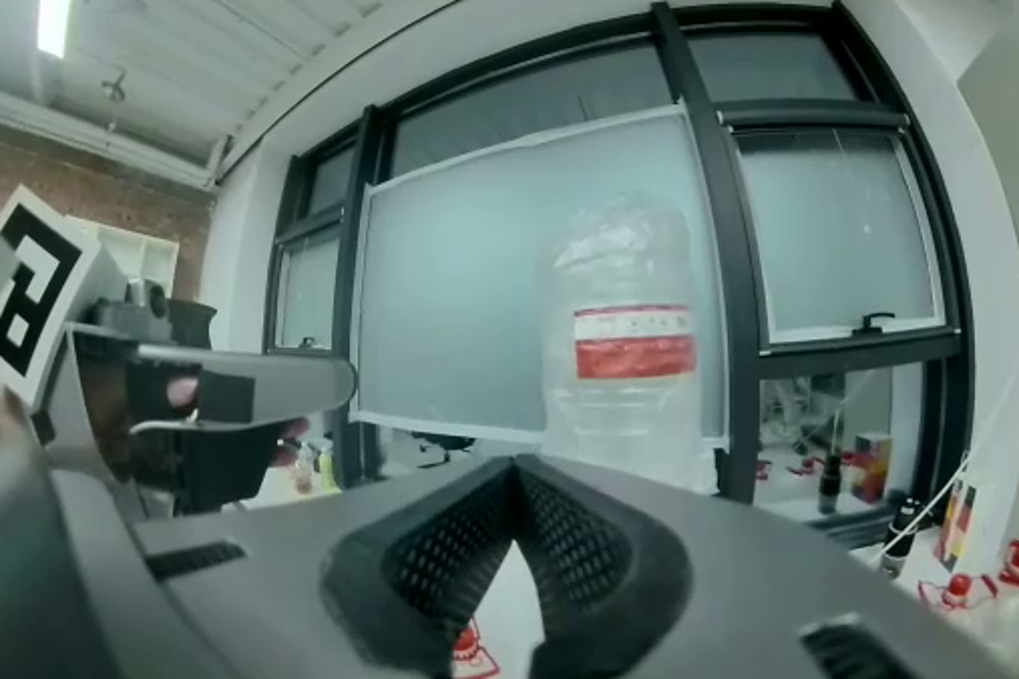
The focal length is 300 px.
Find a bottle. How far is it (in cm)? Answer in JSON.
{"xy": [620, 360], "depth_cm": 38.3}
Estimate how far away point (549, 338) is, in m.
0.465
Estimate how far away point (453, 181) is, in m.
1.303
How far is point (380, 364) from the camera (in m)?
1.355
